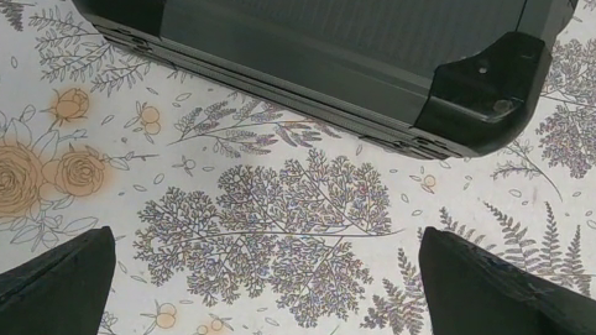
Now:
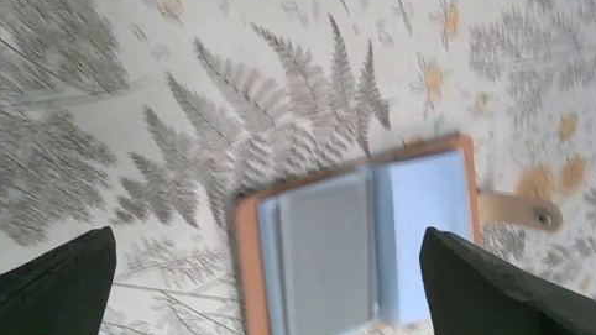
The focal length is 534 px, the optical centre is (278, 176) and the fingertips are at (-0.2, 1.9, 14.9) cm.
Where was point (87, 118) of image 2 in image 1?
[361, 250]
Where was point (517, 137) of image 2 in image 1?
out of view
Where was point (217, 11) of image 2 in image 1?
[461, 191]
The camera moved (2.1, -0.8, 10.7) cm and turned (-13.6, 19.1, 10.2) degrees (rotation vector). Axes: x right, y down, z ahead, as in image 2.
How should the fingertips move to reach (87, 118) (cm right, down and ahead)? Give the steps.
Match in image 1: (361, 250)
Lens distortion: small
Without the rotation = (361, 250) rotated by (13.6, -19.1, -10.2) degrees = (182, 122)
Shift in x = 182 - 87 = 95 px
Pixels from centre = 182 - 278 = -96 px
Depth = (focal length * move right - pixels from centre * move ahead) / shift = (534 * 2.1 - (-96) * 10.7) / 95 = (1121.4 - (-1027.2)) / 95 = 2148.6 / 95 = 22.6 cm
Right of the camera = (x - centre x) * depth / focal length = (87 - 278) * 22.6 / 534 = -8.1 cm
Down from the camera = (y - centre y) * depth / focal length = (118 - 176) * 22.6 / 534 = -2.5 cm
From the fingertips = (right, down, depth) - fingertips = (-8.1, -2.5, 22.6) - (-0.2, 1.9, 14.9) = (-7.9, -4.4, 7.7) cm
Would the fingertips close on that exact spot? no
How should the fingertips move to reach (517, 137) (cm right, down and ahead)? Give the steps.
Match in image 1: out of view, so can't triangulate
Depth ≈ 34.8 cm
Right of the camera = (x - centre x) * depth / focal length = (517 - 278) * 34.8 / 534 = 15.6 cm
Down from the camera = (y - centre y) * depth / focal length = (137 - 176) * 34.8 / 534 = -2.5 cm
From the fingertips = (right, down, depth) - fingertips = (15.6, -2.5, 34.8) - (-0.2, 1.9, 14.9) = (15.8, -4.4, 19.9) cm
Would the fingertips close on that exact spot? no
